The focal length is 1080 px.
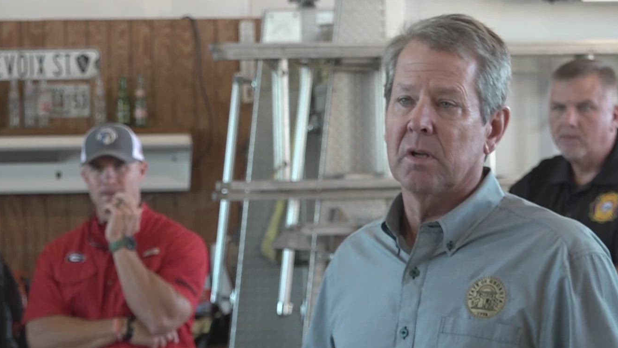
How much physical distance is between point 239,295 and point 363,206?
0.86 m

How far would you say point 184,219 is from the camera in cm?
785

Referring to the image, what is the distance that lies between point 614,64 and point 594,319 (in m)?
3.46

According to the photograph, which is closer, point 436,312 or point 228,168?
point 436,312

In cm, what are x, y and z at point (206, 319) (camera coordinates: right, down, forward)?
(-61, 86, 637)

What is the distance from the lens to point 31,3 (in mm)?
7878

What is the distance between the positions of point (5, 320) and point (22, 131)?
66.0 inches

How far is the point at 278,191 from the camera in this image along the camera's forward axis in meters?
4.29

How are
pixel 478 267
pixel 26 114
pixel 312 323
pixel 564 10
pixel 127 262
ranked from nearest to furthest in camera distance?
1. pixel 478 267
2. pixel 312 323
3. pixel 127 262
4. pixel 564 10
5. pixel 26 114

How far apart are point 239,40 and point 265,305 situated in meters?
3.08

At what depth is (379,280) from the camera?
2.03m

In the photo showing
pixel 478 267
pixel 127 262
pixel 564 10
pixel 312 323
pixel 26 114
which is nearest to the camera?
pixel 478 267

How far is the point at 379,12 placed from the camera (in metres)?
4.80

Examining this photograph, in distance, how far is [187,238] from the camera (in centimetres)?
408

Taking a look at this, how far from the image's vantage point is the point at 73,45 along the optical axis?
25.7 feet

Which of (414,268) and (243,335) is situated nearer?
(414,268)

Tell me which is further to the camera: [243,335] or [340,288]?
[243,335]

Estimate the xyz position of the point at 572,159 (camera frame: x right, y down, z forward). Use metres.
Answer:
(0.93, -0.05, 3.79)

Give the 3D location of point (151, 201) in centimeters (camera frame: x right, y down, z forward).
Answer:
(-115, 20, 787)

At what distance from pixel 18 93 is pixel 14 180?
630 mm

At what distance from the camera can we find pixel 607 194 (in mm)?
3650

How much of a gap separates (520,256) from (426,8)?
10.5 ft

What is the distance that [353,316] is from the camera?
80.6 inches
